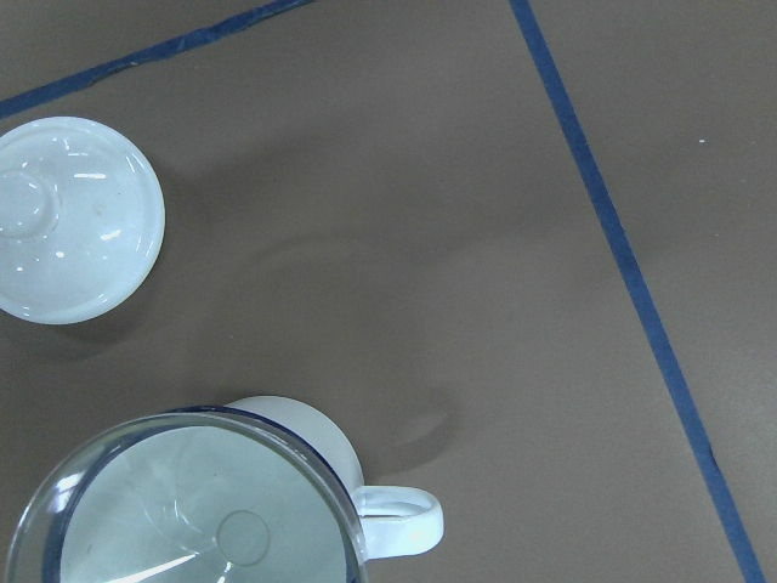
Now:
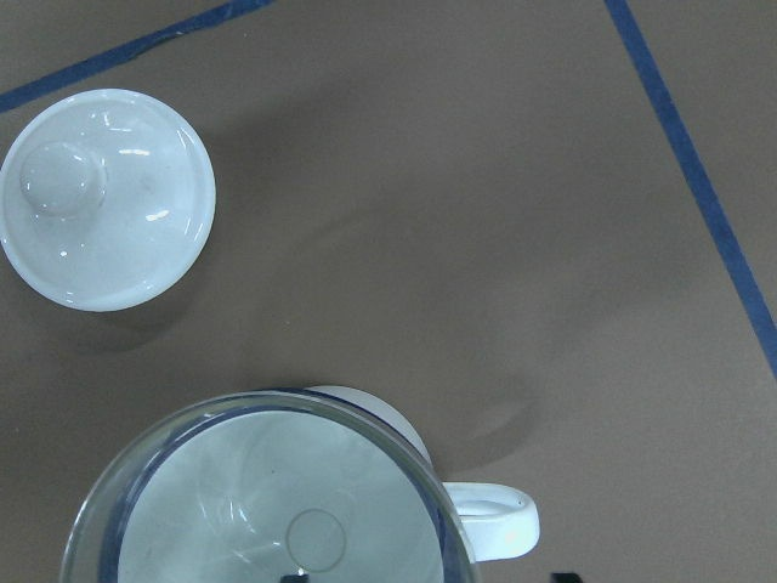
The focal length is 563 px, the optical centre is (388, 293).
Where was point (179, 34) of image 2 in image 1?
[133, 64]
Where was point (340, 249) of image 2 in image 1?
[282, 270]
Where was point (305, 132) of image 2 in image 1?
[251, 160]
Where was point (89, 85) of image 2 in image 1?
[48, 111]
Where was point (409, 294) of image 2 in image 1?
[344, 312]
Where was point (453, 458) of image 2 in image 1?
[381, 462]
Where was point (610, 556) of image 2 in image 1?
[518, 552]
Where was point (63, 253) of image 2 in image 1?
[19, 270]
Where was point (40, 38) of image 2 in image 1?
[3, 63]
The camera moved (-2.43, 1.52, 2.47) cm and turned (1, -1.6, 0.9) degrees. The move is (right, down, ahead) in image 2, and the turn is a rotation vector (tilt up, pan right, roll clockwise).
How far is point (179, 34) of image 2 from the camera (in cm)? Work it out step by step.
In image 1: (133, 64)
Lens distortion: small
Corrected for the turn = (133, 64) rotated by (-1, 1.6, -0.9) degrees = (150, 82)
Shift in y = 82 - 34 = 48 px
Pixels from centre = 82 - 293 = -211 px
Depth = (focal length * move down - pixels from centre * move ahead) / shift = (563 * 1.52 - (-211) * 2.47) / 48 = (855.76 - (-521.17)) / 48 = 1376.93 / 48 = 28.7 cm
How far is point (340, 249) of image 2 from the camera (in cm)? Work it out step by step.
In image 1: (282, 270)
Lens distortion: small
Corrected for the turn = (282, 270) rotated by (-1, 1.6, -0.9) degrees = (298, 281)
Shift in x = 298 - 340 = -42 px
Pixels from centre = 298 - 388 = -90 px
Depth = (focal length * move right - pixels from centre * move ahead) / shift = (563 * (-2.43) - (-90) * 2.47) / (-42) = (-1368.09 - (-222.3)) / (-42) = -1145.79 / (-42) = 27.3 cm
